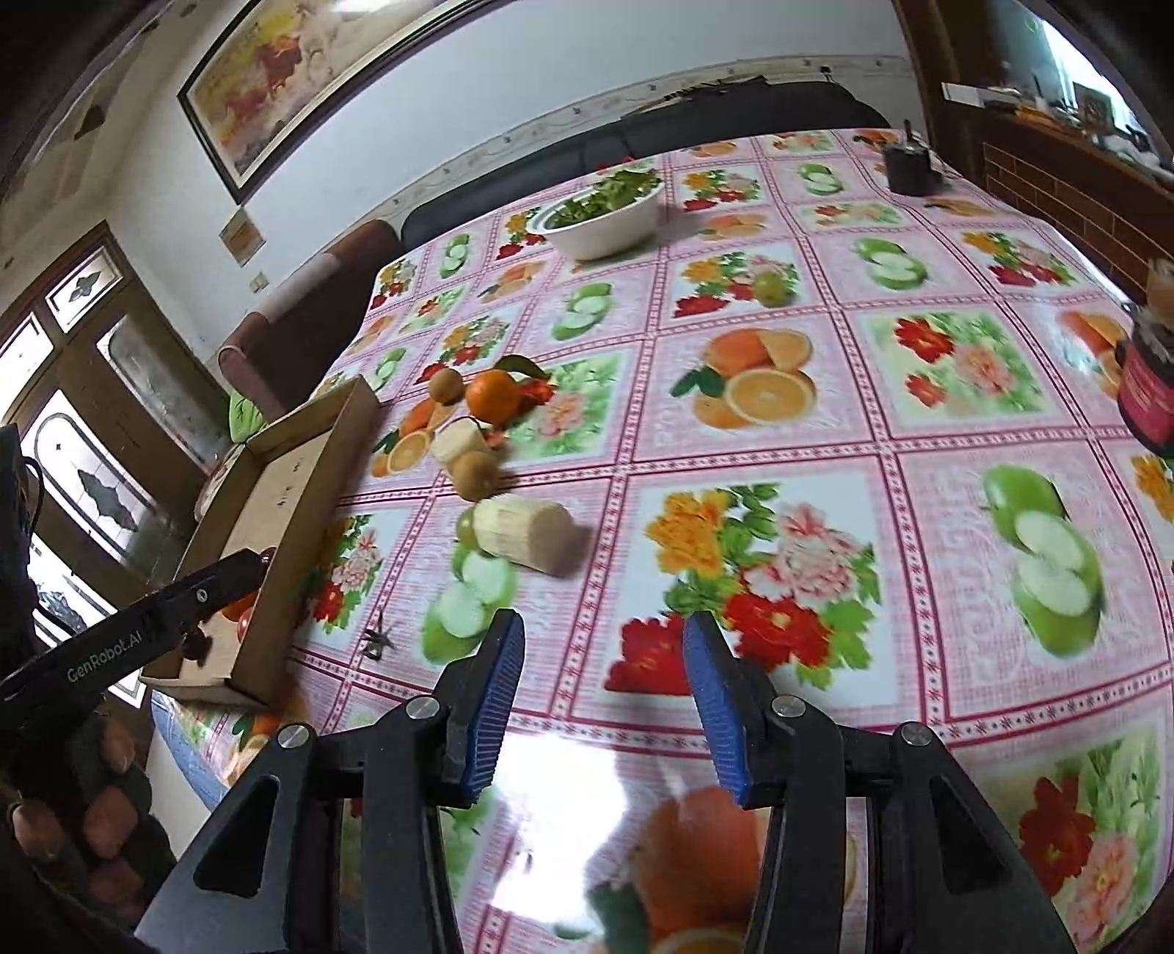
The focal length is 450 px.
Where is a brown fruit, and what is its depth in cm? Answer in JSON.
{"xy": [475, 472], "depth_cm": 22.8}
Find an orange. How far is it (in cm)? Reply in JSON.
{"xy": [491, 395], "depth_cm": 26.6}
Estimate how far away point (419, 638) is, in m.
0.196
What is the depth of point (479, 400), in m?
0.267
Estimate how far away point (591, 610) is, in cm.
17.3
